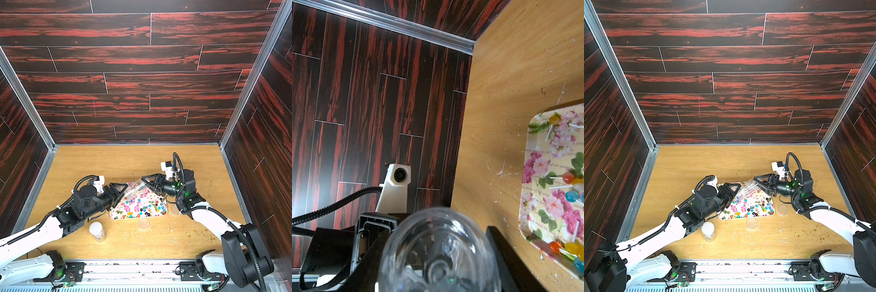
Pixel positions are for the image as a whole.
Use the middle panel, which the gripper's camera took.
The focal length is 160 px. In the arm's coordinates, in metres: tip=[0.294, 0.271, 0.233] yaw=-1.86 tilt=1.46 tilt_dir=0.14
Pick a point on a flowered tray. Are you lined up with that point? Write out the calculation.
Flowered tray: at (524, 182)
Going straight down, the gripper lands at: (435, 237)
Gap right in the image ≈ -0.130 m (measured in the arm's xy plane; from this camera angle, the point appears right of the landing spot)
Gap up in the image ≈ 0.122 m
Image right, in the arm's axes = (cos(yaw), sin(yaw)) = (cos(-1.86), sin(-1.86)) = (-0.285, -0.958)
Image up, in the arm's axes = (-sin(yaw), cos(yaw)) = (0.958, -0.285)
Move = gap right × image right + gap up × image up = -0.130 × (-0.285, -0.958) + 0.122 × (0.958, -0.285) = (0.154, 0.090) m
New position = tip + move = (0.294, 0.271) + (0.154, 0.090) = (0.448, 0.361) m
Distance to move = √(0.154² + 0.090²) = 0.178 m
Lined up (within 0.02 m)? 0.178 ≥ 0.02, so no
